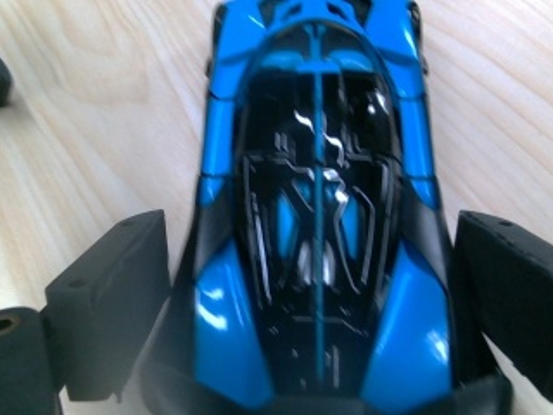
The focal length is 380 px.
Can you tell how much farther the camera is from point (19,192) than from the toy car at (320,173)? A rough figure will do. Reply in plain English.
It's 4cm deeper.
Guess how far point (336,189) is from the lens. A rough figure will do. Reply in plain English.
Its depth is about 9cm.
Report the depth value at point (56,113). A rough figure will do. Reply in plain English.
14cm, roughly.
